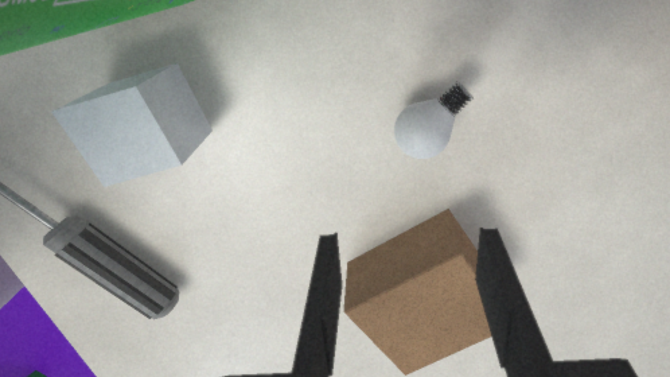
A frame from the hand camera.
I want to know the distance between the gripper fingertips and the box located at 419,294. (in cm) 9.5 centimetres.
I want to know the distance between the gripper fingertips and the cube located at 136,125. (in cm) 12.1 centimetres.
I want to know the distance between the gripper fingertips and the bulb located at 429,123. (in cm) 7.4 centimetres.
